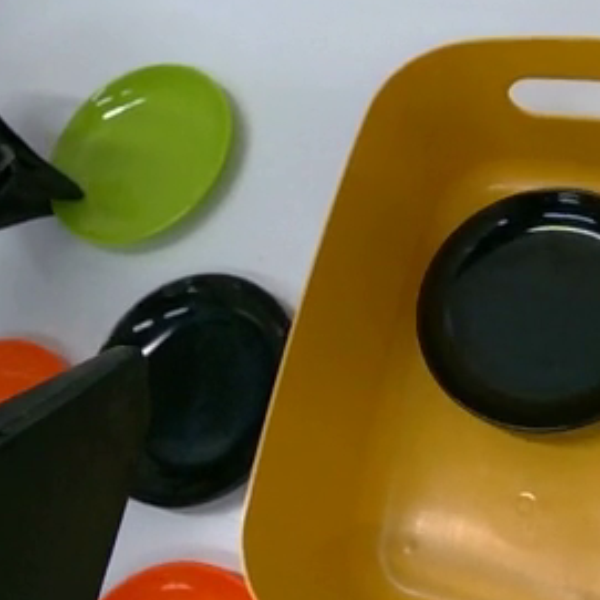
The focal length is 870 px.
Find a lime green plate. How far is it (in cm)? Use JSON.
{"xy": [145, 149], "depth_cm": 64.8}
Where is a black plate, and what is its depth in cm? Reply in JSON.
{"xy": [213, 333], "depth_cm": 56.1}
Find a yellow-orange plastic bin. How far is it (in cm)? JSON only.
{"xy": [468, 563], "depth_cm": 46.5}
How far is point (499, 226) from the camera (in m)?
0.515
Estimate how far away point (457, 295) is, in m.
0.505
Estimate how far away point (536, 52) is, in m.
0.457
